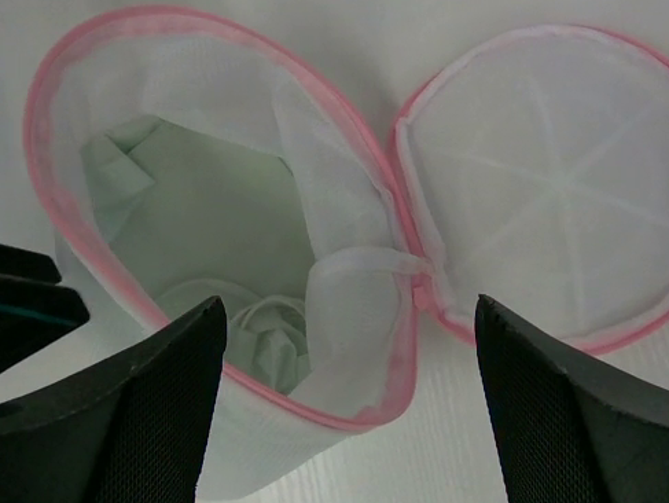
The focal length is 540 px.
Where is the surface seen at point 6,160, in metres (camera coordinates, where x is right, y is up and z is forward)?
(-0.194, 0.054, 0.320)

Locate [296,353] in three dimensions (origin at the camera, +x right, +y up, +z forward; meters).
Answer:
(-0.019, -0.051, 0.269)

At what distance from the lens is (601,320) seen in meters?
0.251

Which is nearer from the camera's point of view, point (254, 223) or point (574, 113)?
point (574, 113)

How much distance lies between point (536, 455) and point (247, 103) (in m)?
0.185

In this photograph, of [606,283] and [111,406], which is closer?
[111,406]

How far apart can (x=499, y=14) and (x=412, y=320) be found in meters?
0.162

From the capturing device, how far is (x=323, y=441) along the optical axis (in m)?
0.195

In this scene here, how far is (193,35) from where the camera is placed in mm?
214

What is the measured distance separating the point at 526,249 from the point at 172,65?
182 mm

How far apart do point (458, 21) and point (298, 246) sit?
14.3cm

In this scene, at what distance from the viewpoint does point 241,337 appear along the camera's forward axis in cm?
27.3

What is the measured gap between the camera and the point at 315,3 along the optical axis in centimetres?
28.5

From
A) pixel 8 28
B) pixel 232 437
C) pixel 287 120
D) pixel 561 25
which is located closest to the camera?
pixel 232 437

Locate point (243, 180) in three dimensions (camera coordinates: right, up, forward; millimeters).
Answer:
(-48, 38, 290)

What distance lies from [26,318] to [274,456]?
98 mm

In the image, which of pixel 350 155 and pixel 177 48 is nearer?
pixel 177 48

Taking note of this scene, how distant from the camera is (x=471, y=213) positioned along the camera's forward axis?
0.870 ft

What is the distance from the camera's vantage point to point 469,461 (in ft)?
0.858

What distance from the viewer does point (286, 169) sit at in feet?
0.936

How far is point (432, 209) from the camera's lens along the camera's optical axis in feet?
0.884

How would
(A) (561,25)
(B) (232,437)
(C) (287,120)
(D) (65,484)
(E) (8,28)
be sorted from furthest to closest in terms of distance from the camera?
(E) (8,28)
(A) (561,25)
(C) (287,120)
(B) (232,437)
(D) (65,484)

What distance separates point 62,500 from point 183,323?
0.193ft
